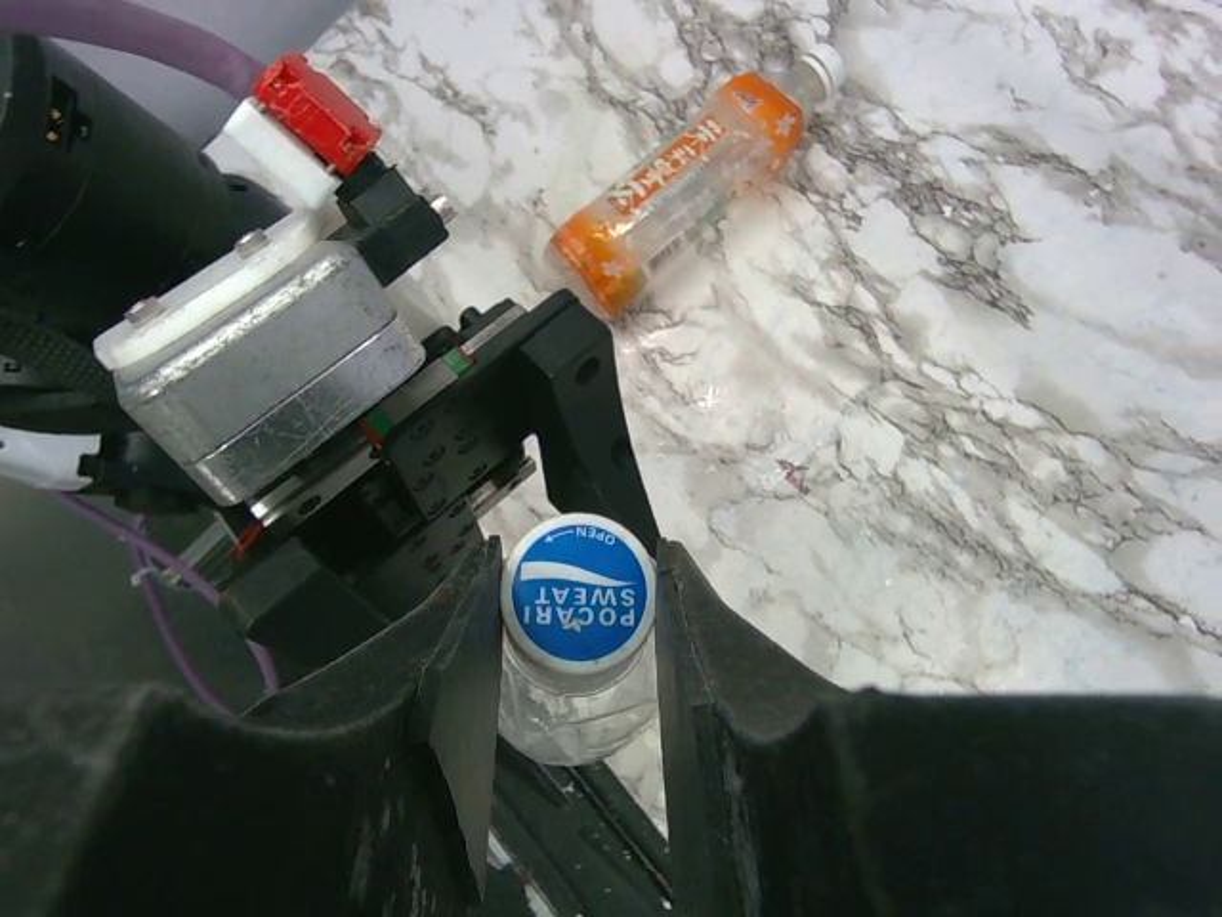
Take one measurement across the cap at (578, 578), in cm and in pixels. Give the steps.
Real span ≈ 2.8 cm
Endpoints: (578, 514), (578, 673)
Apparent span = 673 − 514 = 159 px
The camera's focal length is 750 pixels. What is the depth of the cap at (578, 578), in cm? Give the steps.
Depth = focal length × real span / apparent span = 750 × 2.8 / 159 = 13.2 cm
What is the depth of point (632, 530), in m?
0.22
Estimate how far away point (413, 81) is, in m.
0.59
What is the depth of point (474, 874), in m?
0.09
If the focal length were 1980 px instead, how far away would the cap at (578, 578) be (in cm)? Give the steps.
Depth = focal length × real span / apparent span = 1980 × 2.8 / 159 = 34.9 cm
